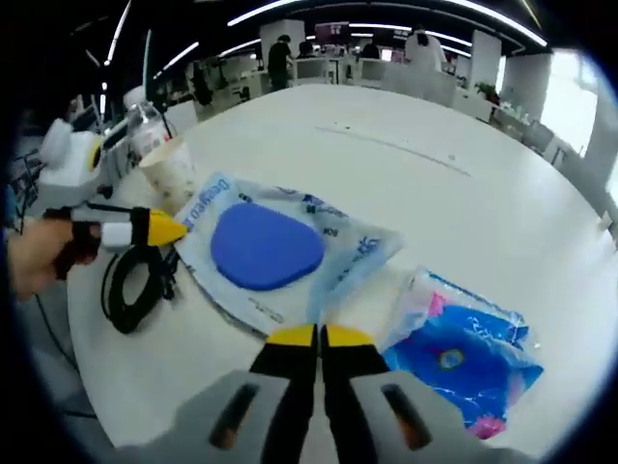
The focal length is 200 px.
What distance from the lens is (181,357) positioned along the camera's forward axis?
108mm

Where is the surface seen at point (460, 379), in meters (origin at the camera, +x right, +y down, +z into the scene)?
(0.094, 0.095, 0.082)

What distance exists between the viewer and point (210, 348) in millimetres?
116

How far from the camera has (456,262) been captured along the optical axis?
15.1 centimetres

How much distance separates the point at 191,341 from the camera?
0.118m

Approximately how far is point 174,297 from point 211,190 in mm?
124

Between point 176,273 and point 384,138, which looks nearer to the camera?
point 176,273

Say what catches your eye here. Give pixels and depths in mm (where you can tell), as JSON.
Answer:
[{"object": "blue packet", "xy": [463, 348], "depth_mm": 85}, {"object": "cable", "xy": [135, 285]}]

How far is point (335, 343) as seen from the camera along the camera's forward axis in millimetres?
88

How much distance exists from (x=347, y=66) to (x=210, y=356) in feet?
13.673

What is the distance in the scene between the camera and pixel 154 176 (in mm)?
163

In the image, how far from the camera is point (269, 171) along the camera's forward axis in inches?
10.13

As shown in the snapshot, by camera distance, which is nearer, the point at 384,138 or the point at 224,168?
the point at 224,168

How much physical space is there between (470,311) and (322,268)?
4.94 inches

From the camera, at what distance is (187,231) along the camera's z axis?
183mm

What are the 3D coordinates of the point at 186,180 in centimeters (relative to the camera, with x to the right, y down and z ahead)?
(-15.2, -6.3, 19.4)

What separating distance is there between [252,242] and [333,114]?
392mm
